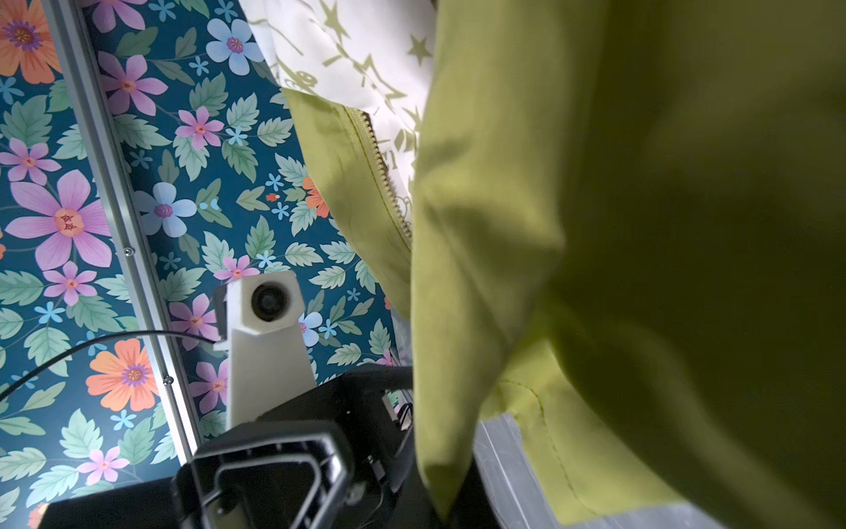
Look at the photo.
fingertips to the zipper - 159 millimeters
